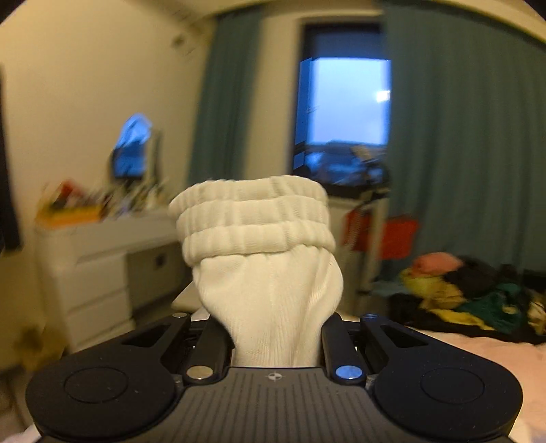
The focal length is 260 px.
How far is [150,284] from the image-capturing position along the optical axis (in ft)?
5.36

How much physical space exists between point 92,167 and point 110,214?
346 mm

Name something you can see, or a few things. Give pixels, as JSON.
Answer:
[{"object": "white sock", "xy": [262, 259]}]

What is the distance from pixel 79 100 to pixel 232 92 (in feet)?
3.60

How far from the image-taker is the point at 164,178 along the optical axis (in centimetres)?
160.3

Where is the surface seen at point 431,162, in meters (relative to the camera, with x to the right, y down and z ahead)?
(0.936, -0.458, 1.273)

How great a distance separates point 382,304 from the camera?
121.8cm

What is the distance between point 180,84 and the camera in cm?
150.5

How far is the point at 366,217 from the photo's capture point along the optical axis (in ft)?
3.45

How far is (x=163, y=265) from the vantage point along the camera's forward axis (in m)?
1.76

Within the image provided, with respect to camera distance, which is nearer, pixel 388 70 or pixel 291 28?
pixel 388 70

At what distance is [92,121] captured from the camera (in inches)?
38.96

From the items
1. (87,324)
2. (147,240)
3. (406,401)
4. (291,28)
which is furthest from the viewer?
(291,28)

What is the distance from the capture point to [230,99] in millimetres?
1647

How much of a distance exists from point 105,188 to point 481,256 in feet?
7.42

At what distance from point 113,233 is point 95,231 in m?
0.10

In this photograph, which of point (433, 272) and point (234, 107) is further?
point (234, 107)

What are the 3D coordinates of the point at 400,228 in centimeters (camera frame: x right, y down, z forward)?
(58.2, -4.9, 108.7)
